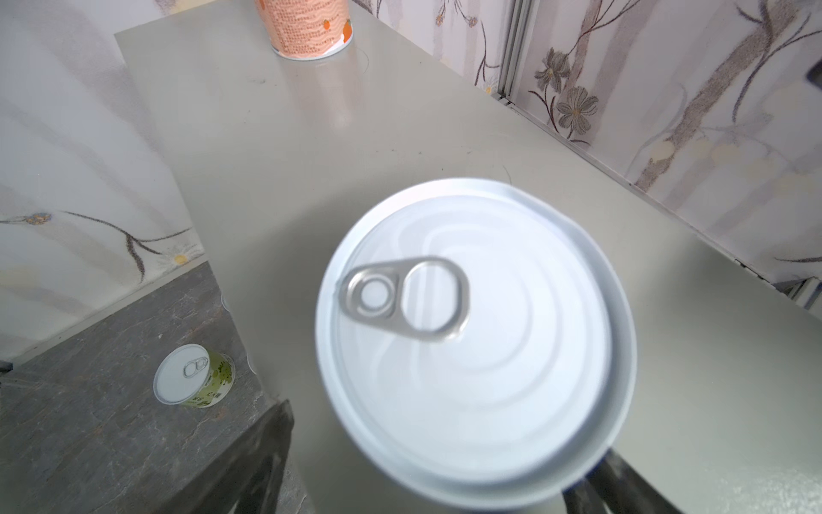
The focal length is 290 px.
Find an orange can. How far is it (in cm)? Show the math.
Pixel: (306, 25)
Edges: (267, 29), (352, 29)
Apparent size = 352 - 267 = 85 px
Physical size ≈ 6.7 cm
Distance from the camera = focal length * physical size / apparent size = 290 * 6.7 / 85 = 22.9 cm
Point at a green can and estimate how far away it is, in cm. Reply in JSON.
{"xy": [195, 373], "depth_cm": 40.3}
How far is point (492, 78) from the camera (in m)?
0.80
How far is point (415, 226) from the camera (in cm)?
8.8
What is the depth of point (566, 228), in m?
0.09
